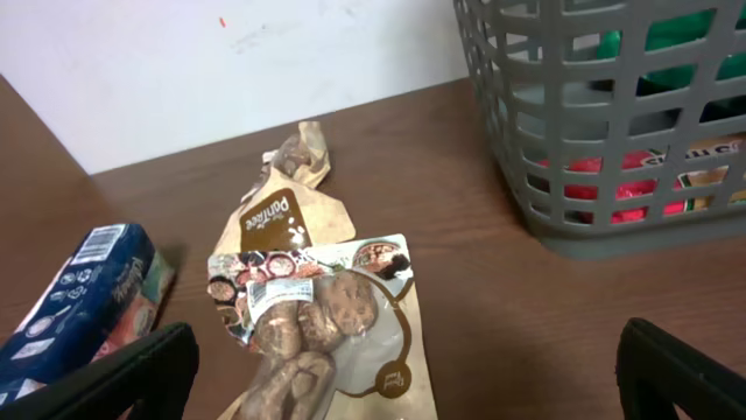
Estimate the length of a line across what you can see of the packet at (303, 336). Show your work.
True size ≈ 12.6 cm
Opposite edges: (239, 342), (419, 326)
Size in pixels = √((419 - 239)² + (342 - 326)²) = 181 px
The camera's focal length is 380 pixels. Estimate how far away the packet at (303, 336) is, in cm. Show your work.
Depth = focal length × true size / size in pixels = 380 × 12.6 / 181 = 26.5 cm
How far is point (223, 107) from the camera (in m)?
0.619
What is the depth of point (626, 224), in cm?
25.1
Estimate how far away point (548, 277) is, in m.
0.282
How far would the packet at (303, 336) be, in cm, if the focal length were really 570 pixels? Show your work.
Depth = focal length × true size / size in pixels = 570 × 12.6 / 181 = 39.7 cm
